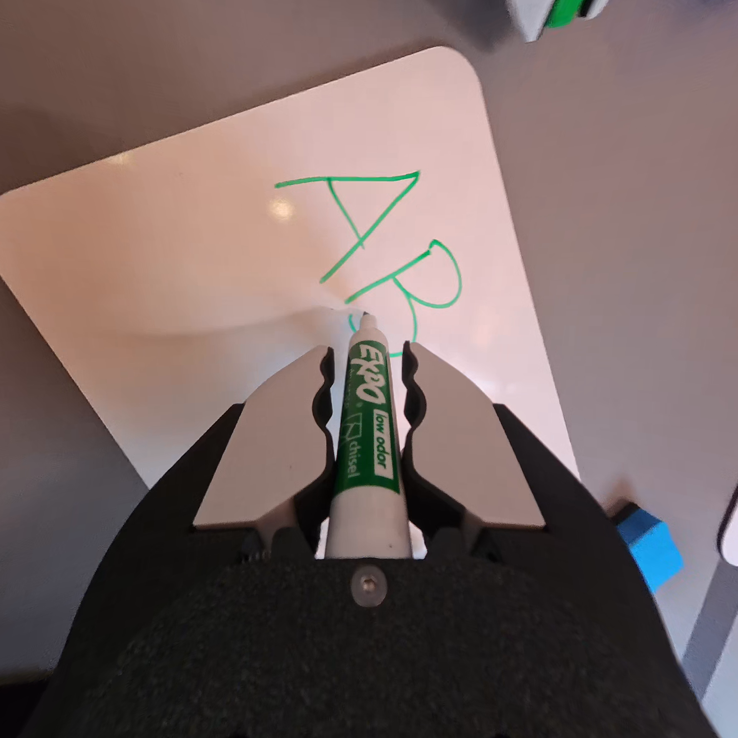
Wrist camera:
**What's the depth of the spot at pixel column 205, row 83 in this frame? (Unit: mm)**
132 mm

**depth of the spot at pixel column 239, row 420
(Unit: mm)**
88 mm

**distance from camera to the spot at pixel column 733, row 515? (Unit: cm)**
24.6 cm

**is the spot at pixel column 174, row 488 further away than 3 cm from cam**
yes

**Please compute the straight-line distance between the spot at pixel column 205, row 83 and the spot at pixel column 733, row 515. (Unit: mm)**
446 mm

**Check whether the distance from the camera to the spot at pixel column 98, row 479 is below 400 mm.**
yes

